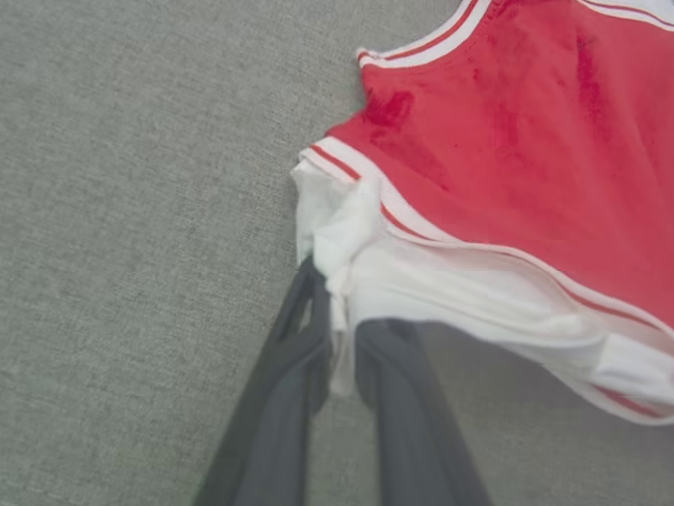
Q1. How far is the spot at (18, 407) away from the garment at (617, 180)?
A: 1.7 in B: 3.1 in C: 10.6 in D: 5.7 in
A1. C

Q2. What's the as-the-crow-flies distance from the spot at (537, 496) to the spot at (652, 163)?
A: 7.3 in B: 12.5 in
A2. A

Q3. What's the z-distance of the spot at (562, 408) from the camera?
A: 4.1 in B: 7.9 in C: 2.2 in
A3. B

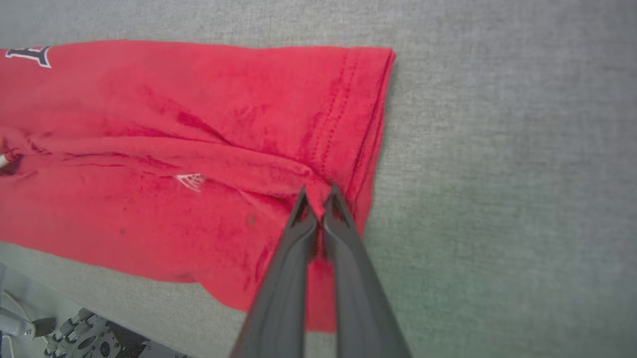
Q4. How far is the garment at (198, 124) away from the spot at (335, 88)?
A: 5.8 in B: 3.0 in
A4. B

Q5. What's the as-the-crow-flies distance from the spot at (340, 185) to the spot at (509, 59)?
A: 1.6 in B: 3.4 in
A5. B

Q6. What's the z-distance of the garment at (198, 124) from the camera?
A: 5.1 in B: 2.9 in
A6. A

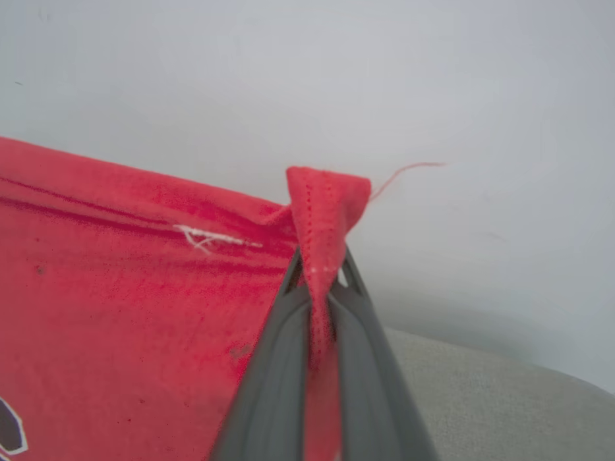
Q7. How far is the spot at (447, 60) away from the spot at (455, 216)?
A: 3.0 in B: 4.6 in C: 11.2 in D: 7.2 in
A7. D

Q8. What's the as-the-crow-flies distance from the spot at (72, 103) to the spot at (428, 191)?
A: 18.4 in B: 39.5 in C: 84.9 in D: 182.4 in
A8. A

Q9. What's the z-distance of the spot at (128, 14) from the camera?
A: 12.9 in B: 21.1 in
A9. A

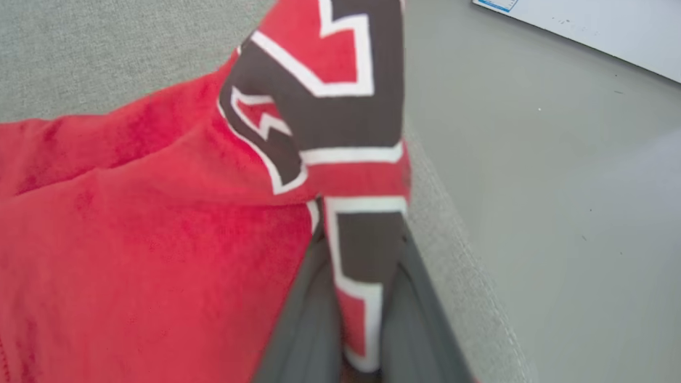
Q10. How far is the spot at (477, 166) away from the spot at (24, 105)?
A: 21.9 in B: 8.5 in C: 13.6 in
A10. A

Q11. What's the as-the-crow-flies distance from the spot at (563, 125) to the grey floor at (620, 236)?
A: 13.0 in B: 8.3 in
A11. B

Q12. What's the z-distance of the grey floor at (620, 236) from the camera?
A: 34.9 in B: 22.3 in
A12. B

